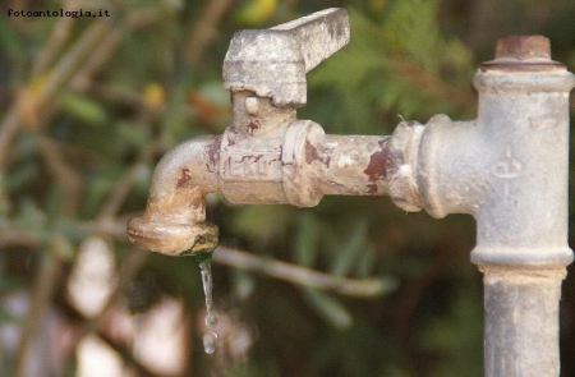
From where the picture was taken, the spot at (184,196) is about 0.589 metres away.
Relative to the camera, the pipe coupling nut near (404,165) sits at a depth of 0.549 metres.
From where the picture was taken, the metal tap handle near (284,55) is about 0.563 metres away.
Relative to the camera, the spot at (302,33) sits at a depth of 0.570 metres.
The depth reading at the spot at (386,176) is 0.553 metres.
